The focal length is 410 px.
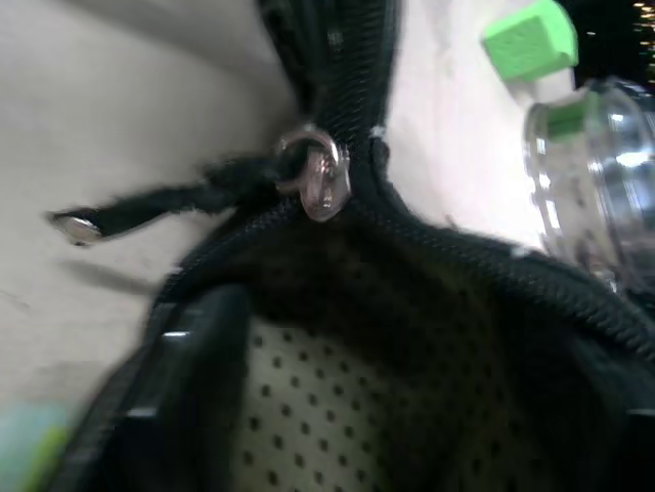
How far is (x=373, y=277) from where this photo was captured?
91 mm

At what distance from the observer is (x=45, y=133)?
104mm

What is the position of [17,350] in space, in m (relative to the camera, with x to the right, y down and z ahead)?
(-0.069, 0.023, 0.090)

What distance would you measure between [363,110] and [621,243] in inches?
14.10

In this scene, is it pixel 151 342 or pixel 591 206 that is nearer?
pixel 151 342

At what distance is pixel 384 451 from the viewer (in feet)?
0.325

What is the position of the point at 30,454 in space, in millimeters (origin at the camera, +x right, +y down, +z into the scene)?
(-65, 46, 89)

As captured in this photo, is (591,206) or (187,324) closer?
(187,324)

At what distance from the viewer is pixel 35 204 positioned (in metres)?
0.099

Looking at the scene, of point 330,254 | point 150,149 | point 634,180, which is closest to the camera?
point 330,254

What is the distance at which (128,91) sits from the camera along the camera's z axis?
12.3cm

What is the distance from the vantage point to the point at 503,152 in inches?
13.23

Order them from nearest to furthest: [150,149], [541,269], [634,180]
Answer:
[541,269]
[150,149]
[634,180]

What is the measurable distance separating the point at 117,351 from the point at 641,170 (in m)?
0.401

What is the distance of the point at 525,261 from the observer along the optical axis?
0.063m

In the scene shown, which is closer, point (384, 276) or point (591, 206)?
point (384, 276)

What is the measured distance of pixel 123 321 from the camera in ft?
0.353

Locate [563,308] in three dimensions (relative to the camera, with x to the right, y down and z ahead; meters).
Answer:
(0.037, 0.009, 0.062)

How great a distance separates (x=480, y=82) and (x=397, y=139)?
0.528 feet

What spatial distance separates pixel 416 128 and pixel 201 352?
0.700 feet

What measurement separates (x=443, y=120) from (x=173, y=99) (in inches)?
7.63

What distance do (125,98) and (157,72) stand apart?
0.64 inches

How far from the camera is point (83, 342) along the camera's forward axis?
100mm
